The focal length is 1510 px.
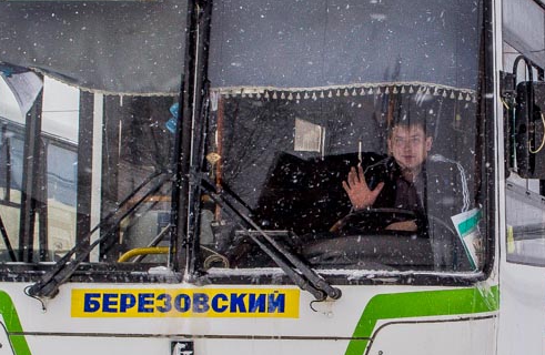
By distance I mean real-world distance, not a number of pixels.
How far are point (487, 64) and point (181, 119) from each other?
1.51 meters

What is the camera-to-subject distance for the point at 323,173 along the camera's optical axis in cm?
721

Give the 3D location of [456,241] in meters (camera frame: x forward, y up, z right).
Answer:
(7.06, -0.30, 0.87)

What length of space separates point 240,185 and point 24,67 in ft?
4.52

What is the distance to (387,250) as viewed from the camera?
23.2 feet

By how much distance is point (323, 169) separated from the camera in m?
7.22

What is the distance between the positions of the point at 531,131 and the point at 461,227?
0.66m

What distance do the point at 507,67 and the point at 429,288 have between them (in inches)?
51.2

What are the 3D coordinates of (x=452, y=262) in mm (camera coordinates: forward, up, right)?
(7030, -397, 841)

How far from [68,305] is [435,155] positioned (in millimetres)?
1922

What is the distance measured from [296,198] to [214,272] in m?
0.53

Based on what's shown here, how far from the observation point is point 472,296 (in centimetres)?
696

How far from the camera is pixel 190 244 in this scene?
7239 millimetres

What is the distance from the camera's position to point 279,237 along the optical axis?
7.16 m

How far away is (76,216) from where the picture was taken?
749cm

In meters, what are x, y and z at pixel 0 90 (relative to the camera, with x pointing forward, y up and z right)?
(7.83, 0.45, -1.39)

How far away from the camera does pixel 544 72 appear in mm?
8360

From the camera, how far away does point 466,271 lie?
7006mm
